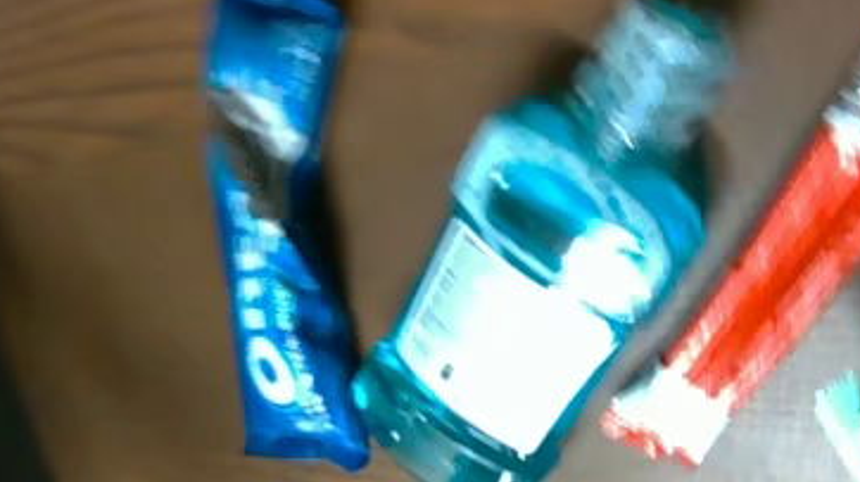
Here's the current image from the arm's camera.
<question>Quick check: the teal mouthwash bottle located at [576, 224] wider than 0.14 metres? (Y/N)</question>
<answer>N</answer>
<question>Estimate how far from the lens the teal mouthwash bottle located at [576, 224] is.</question>
<answer>0.212 metres</answer>
